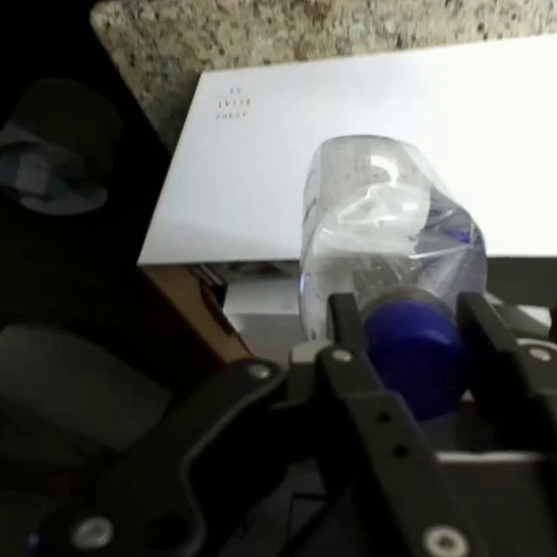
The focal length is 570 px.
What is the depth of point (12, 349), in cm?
216.6
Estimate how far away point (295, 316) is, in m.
0.611
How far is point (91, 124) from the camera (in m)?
1.856
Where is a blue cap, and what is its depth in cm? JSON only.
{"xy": [417, 353], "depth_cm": 15.0}
